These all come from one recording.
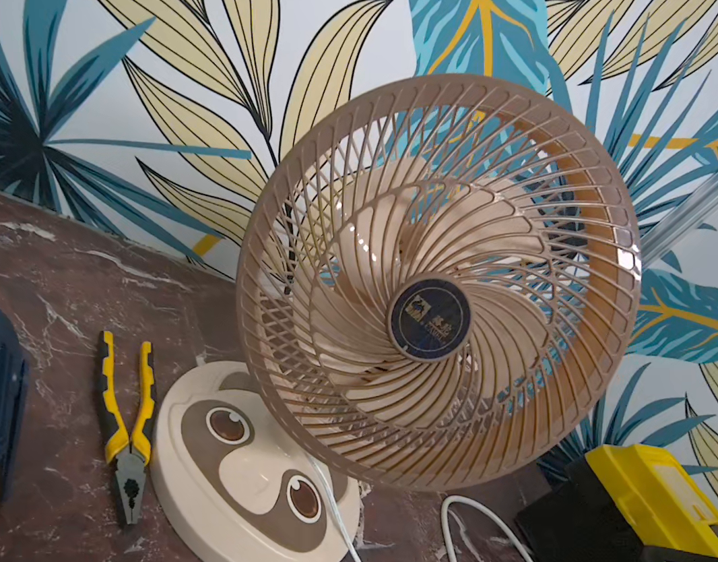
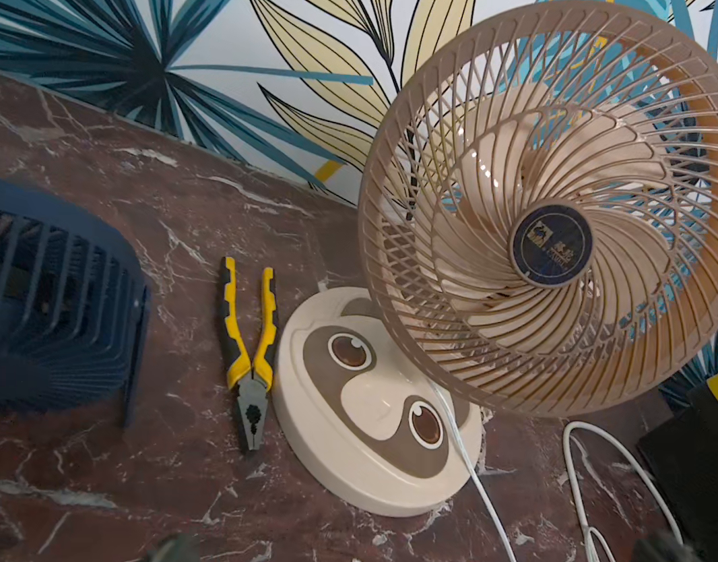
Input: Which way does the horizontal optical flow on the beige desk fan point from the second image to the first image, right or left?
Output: left
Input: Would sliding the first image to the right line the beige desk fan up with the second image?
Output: yes
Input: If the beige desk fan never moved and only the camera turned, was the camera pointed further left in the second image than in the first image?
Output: yes
